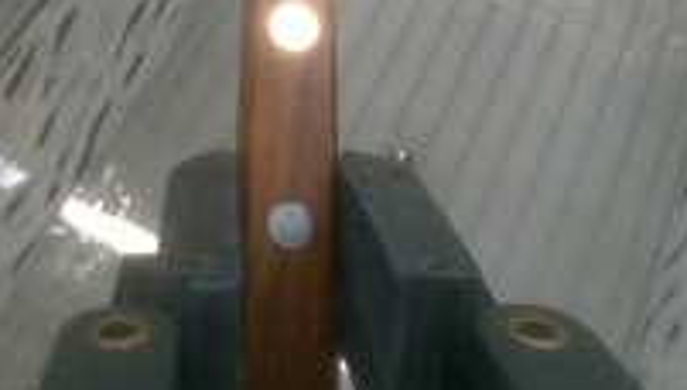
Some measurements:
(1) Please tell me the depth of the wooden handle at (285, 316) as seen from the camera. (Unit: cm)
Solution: 8.6 cm, roughly.
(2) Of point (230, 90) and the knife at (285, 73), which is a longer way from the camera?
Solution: I think point (230, 90).
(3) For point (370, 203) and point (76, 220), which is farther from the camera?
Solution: Point (76, 220).
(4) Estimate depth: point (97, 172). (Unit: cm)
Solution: About 19.5 cm from the camera.
